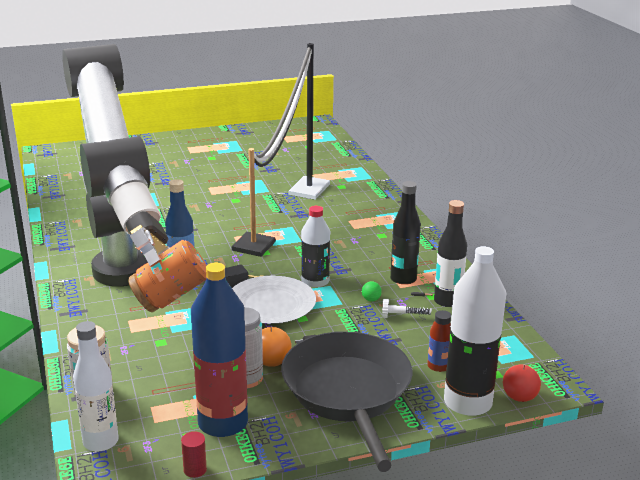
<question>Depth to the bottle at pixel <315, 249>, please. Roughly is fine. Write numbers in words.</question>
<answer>one hundred ninety-six centimetres</answer>
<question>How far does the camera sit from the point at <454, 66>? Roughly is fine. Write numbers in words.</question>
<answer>five hundred forty centimetres</answer>
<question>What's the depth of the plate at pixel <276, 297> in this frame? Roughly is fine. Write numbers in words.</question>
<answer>one hundred ninety-six centimetres</answer>
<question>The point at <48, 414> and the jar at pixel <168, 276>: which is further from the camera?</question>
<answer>the point at <48, 414></answer>
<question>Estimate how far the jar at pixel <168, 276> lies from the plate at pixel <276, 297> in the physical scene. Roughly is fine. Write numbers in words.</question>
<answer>forty-seven centimetres</answer>
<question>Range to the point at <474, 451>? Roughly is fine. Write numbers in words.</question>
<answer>two hundred forty-three centimetres</answer>
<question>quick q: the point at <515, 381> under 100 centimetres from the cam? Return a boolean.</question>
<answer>false</answer>
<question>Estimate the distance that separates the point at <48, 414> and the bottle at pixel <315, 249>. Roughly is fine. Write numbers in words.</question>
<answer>one hundred six centimetres</answer>
